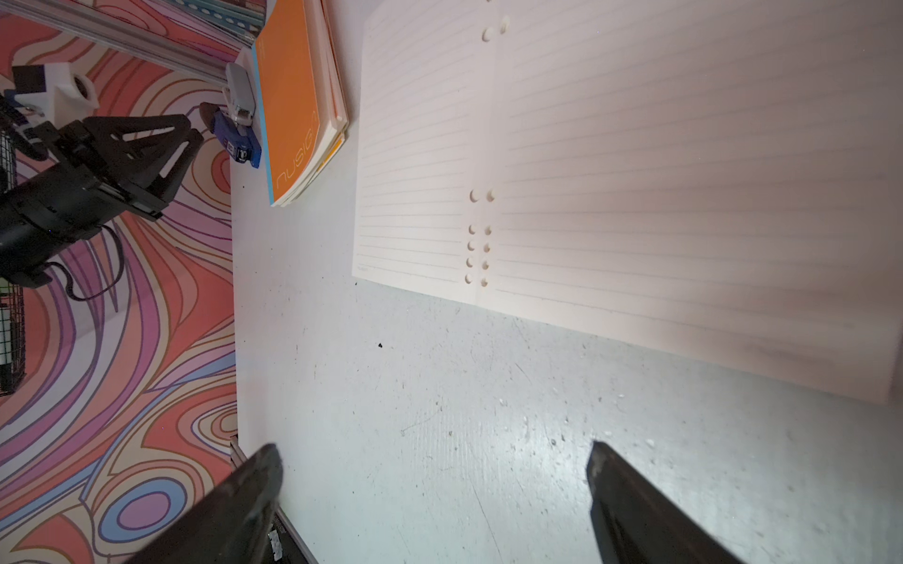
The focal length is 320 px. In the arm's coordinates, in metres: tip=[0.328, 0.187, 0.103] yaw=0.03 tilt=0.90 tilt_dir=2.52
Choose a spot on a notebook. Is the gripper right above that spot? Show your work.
Notebook: pixel (631, 171)
Where the gripper would land: (568, 394)
Gap right in the image ≈ 0.031 m
Gap up in the image ≈ 0.097 m
Image right, in the arm's axes = (cos(yaw), sin(yaw)) = (cos(0.03), sin(0.03)) = (1.000, 0.030)
Image up, in the arm's axes = (-sin(yaw), cos(yaw)) = (-0.030, 1.000)
Move = gap right · image right + gap up · image up = 0.031 · (1.000, 0.030) + 0.097 · (-0.030, 1.000) = (0.028, 0.098) m
Target = tip + move = (0.328, 0.187) + (0.028, 0.098) = (0.356, 0.285) m
Distance to move = √(0.028² + 0.098²) = 0.102 m
Lined up (within 0.02 m)? 0.102 ≥ 0.02, so no
